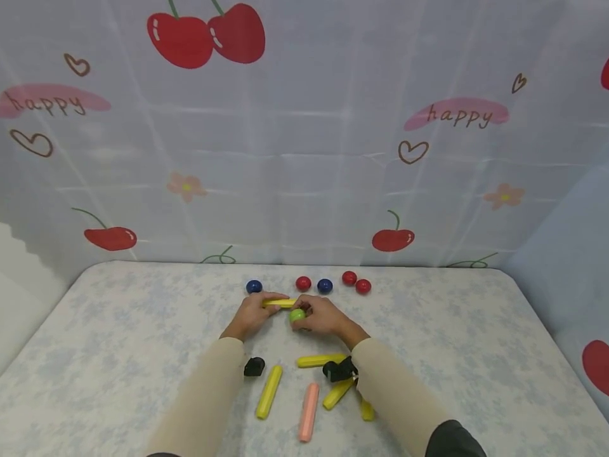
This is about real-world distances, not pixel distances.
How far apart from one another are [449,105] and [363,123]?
0.133 meters

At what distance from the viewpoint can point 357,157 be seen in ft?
1.696

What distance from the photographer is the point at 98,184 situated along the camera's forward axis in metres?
0.572

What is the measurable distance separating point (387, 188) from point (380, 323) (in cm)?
30.2

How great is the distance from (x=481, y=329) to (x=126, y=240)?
2.562ft

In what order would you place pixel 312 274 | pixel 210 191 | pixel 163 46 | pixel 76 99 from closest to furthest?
pixel 163 46 < pixel 76 99 < pixel 210 191 < pixel 312 274

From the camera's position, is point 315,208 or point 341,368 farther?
point 315,208

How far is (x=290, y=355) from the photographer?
559mm

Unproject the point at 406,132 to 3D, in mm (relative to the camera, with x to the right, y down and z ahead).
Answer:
(166, -171, 480)

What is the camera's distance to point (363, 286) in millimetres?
658

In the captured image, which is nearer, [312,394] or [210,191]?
[312,394]

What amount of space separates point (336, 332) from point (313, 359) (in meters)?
0.071

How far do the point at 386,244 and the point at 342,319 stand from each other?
0.786 ft

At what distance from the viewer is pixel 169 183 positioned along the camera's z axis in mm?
577

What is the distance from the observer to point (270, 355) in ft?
1.840

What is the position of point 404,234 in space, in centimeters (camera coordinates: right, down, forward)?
(22.6, 1.5, 66.9)

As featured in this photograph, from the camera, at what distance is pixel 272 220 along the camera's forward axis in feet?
2.080

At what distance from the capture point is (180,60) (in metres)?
0.412

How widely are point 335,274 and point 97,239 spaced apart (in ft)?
1.754

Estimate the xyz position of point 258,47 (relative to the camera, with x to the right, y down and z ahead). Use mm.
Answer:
(-58, -257, 391)

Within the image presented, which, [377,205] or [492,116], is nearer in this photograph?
[492,116]

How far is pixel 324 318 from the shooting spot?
53.2 cm

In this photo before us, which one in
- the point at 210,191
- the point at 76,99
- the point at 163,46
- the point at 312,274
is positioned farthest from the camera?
the point at 312,274
